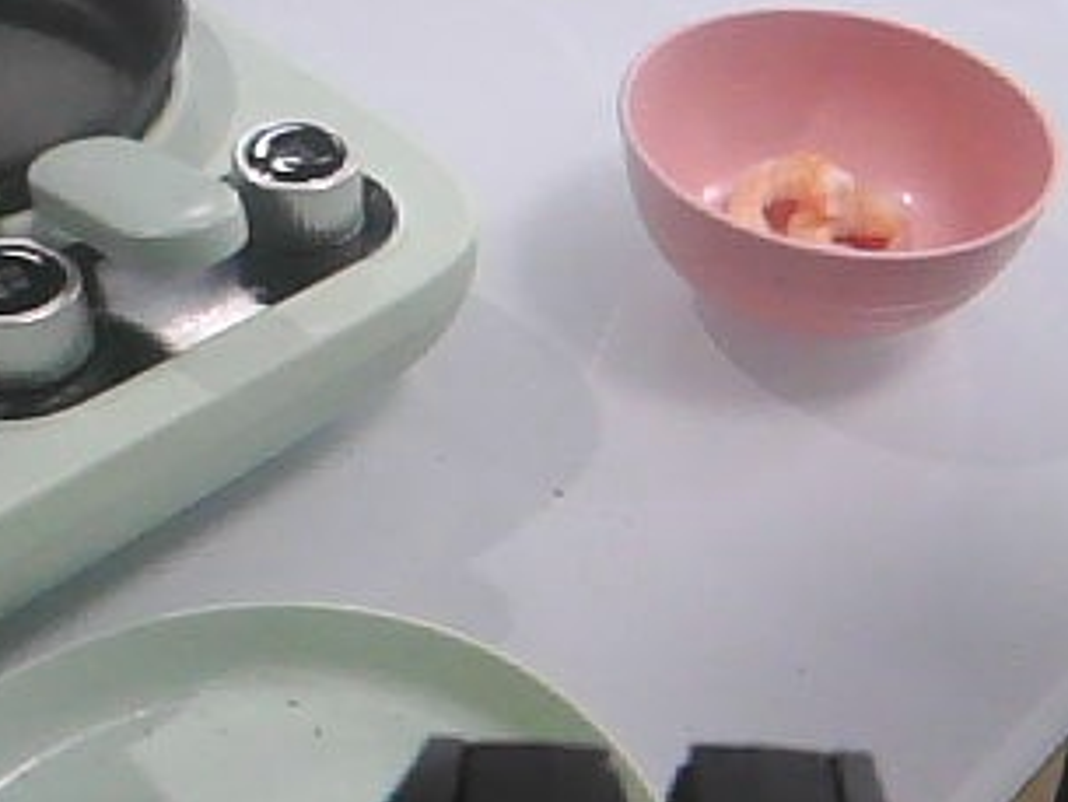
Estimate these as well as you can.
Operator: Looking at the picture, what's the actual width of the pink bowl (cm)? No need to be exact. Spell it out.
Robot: thirteen centimetres
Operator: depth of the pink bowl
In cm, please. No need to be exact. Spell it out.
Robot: fifty-seven centimetres
